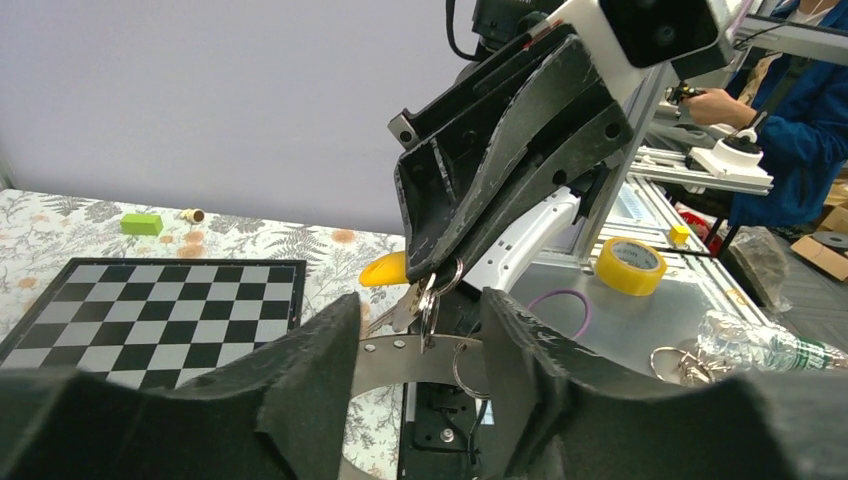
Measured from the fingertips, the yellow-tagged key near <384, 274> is 1.5 inches away.
